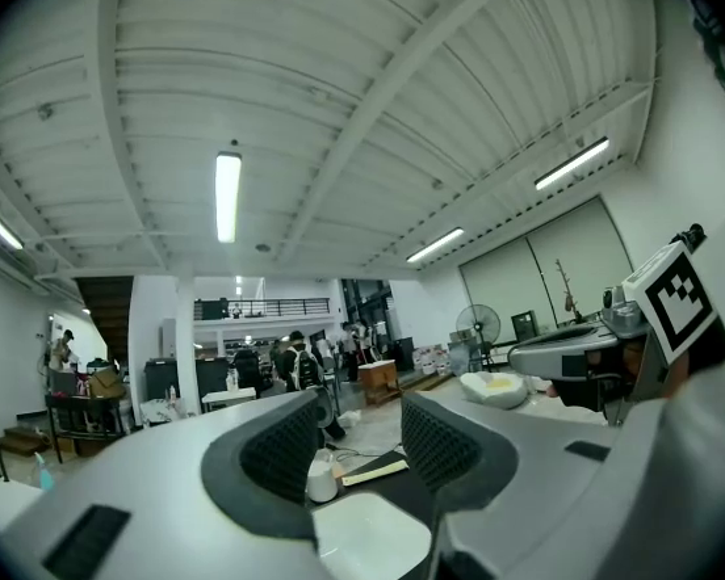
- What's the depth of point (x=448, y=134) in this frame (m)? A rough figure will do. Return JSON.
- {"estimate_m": 1.55}
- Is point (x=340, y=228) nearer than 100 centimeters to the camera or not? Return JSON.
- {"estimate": false}
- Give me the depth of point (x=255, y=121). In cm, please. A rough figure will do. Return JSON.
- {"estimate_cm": 115}
